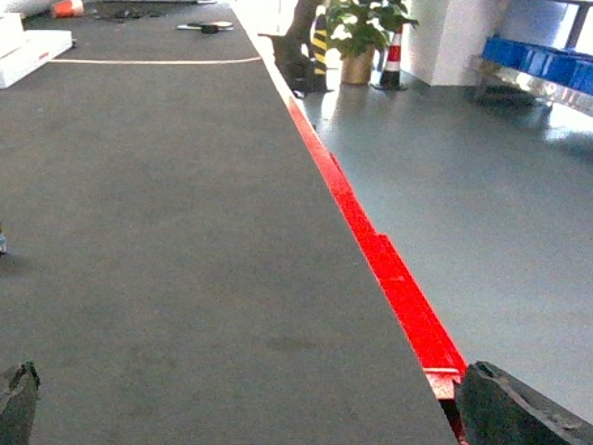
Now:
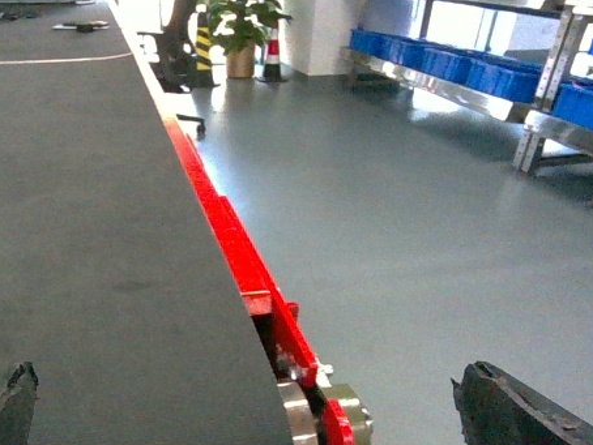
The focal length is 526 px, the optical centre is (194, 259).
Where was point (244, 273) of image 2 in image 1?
[423, 341]
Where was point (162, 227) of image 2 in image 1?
[315, 268]
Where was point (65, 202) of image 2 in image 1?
[204, 226]
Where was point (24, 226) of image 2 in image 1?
[161, 251]
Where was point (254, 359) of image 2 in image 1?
out of view
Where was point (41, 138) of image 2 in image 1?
[172, 148]
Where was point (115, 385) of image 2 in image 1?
out of view
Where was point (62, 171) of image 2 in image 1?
[197, 188]
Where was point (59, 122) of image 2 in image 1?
[190, 130]
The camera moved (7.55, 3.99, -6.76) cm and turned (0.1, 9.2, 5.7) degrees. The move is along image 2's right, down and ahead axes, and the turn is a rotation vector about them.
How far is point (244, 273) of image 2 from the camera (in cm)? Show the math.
Match in image 1: (423, 341)
Lens distortion: small
Corrected for the turn = (423, 341) rotated by (-0.1, -9.2, -5.7) degrees = (335, 320)
Parallax in x = 335 - 244 = 91 px
Pixels from centre = 335 - 194 = 141 px
Depth = (focal length * move right - pixels from centre * move ahead) / parallax = (526 * 7.55 - 141 * (-6.76)) / 91 = (3971.3 - (-953.16)) / 91 = 4924.46 / 91 = 54.1 cm
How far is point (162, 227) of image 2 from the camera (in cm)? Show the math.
Match in image 1: (315, 268)
Lens distortion: small
Corrected for the turn = (315, 268) rotated by (-0.1, -9.2, -5.7) degrees = (229, 261)
Parallax in x = 229 - 162 = 67 px
Pixels from centre = 229 - 194 = 35 px
Depth = (focal length * move right - pixels from centre * move ahead) / parallax = (526 * 7.55 - 35 * (-6.76)) / 67 = (3971.3 - (-236.6)) / 67 = 4207.9 / 67 = 62.8 cm
